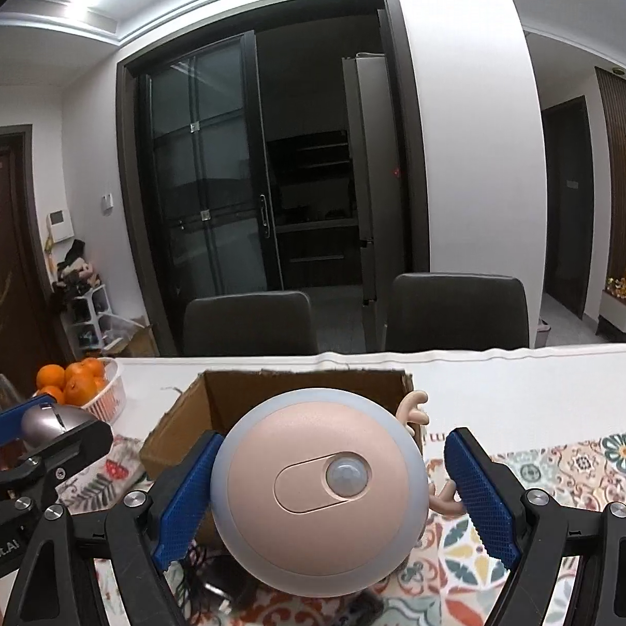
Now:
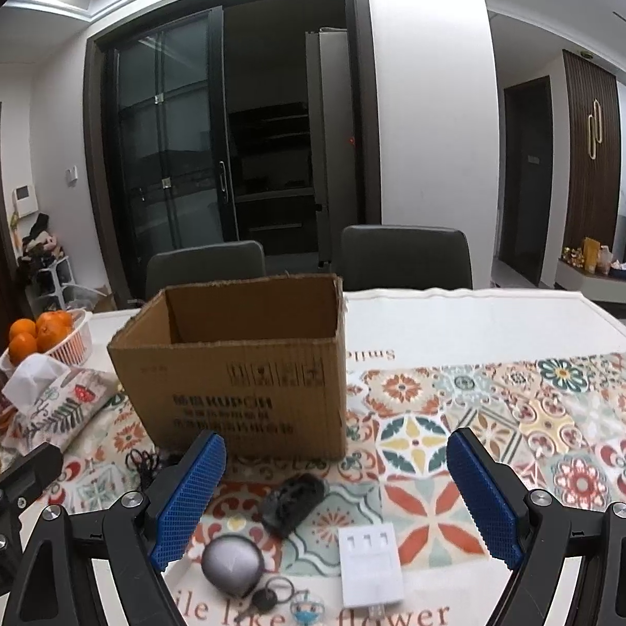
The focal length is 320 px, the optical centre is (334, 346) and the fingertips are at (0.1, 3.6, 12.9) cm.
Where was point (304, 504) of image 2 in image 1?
[361, 619]
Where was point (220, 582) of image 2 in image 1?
out of view
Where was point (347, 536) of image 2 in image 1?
out of view
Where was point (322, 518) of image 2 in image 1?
out of view
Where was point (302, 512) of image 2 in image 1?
out of view
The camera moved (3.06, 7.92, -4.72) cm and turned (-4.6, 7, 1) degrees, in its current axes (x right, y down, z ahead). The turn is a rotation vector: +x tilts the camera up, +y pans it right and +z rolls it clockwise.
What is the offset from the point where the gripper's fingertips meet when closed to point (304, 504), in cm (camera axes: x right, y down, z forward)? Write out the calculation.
In image 1: (361, 619)
Lens distortion: too large to triangulate
Depth ≈ 25.8 cm
Right of the camera ≈ -2.7 cm
Down from the camera ≈ 14.0 cm
From the fingertips = (right, down, depth) - fingertips = (-2.7, 14.0, 25.8) - (0.1, 3.6, 12.9) = (-2.8, 10.4, 12.9) cm
Would the fingertips close on that exact spot? no
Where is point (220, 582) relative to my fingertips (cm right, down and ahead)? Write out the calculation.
In image 1: out of view, so can't triangulate
Depth ≈ 18.7 cm
Right of the camera ≈ -8.9 cm
Down from the camera ≈ 18.4 cm
From the fingertips = (right, down, depth) - fingertips = (-8.9, 18.4, 18.7) - (0.1, 3.6, 12.9) = (-9.0, 14.8, 5.8) cm
Would the fingertips close on that exact spot? no
